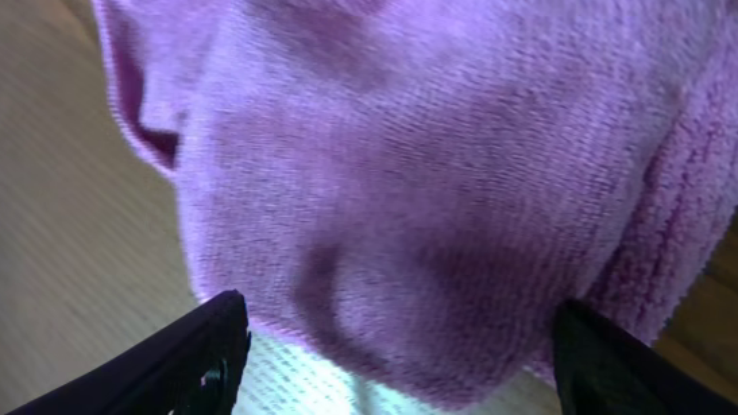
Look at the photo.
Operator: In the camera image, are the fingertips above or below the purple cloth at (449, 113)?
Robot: Below.
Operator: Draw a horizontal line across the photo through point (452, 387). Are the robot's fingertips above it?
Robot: Yes.
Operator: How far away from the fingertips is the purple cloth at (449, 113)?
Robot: Approximately 0.05m.
